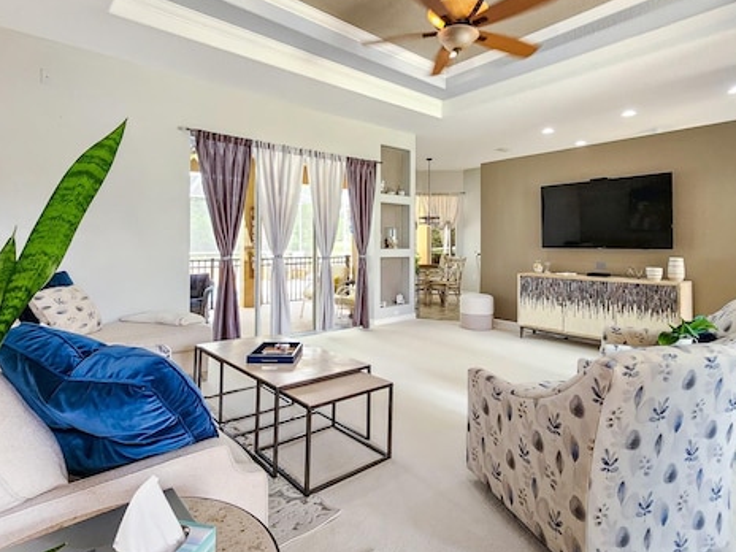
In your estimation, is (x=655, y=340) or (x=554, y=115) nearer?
(x=655, y=340)

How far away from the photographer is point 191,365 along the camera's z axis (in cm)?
340

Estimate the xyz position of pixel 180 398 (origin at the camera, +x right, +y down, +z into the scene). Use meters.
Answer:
(-0.56, 0.36, 1.33)

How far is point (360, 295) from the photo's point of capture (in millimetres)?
5871

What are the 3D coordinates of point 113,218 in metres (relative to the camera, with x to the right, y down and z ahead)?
(-2.23, -0.52, 3.88)

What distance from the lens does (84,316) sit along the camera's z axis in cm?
327

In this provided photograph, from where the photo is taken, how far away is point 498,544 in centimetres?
181

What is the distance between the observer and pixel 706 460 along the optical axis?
1608 millimetres

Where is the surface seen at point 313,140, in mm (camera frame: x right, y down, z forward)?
(-655, -1639, 5205)

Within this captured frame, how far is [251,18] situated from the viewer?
336 cm

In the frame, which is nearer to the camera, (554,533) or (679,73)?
(554,533)

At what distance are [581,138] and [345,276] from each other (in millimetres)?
4041

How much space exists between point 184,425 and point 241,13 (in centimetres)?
316

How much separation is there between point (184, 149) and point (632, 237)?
4.91 metres

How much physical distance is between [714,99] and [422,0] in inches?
155

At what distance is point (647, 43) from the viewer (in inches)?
135

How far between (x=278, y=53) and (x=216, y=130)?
1100mm

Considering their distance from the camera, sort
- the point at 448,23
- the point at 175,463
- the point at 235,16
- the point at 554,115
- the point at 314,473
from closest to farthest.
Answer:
1. the point at 175,463
2. the point at 314,473
3. the point at 448,23
4. the point at 235,16
5. the point at 554,115

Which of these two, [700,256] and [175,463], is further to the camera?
[700,256]

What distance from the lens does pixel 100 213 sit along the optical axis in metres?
3.80

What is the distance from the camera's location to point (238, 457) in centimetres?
151

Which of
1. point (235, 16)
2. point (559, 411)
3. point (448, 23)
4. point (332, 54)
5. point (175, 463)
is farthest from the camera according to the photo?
point (332, 54)

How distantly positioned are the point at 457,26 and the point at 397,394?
106 inches
